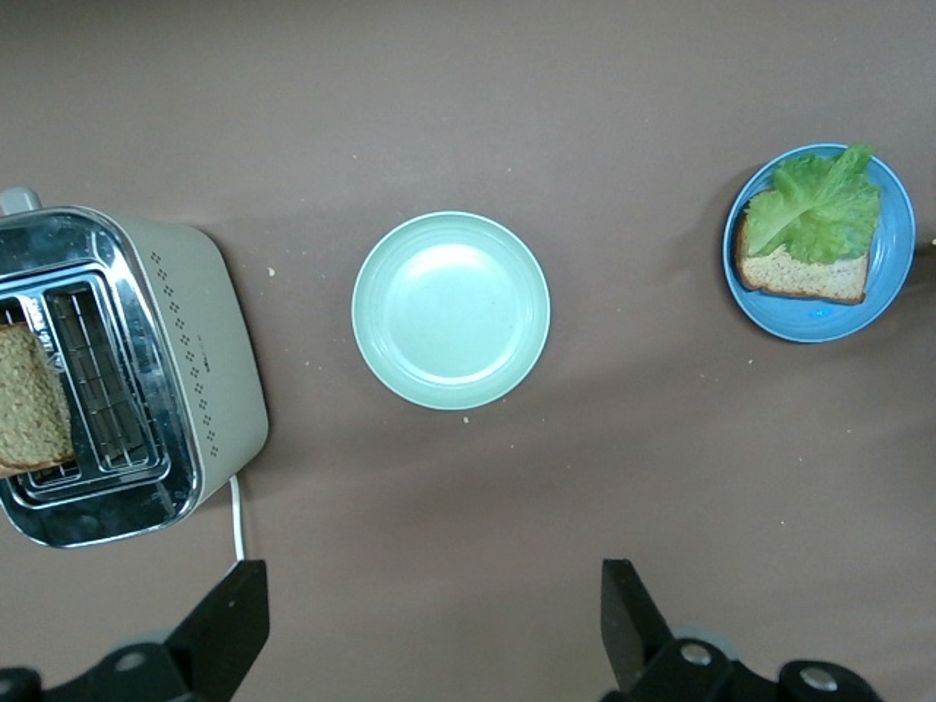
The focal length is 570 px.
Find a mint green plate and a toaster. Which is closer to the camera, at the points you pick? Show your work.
Mint green plate: pixel (449, 306), depth ≈ 58.3 cm
Toaster: pixel (127, 303), depth ≈ 40.4 cm
Compare the depths: 40.4 < 58.3
Closer to the camera: toaster
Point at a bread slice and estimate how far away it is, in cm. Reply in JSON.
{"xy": [840, 281], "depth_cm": 57.0}
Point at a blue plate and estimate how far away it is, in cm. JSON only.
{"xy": [797, 321], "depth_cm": 58.8}
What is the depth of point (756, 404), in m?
0.612
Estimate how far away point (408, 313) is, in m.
0.582
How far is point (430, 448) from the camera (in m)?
0.611
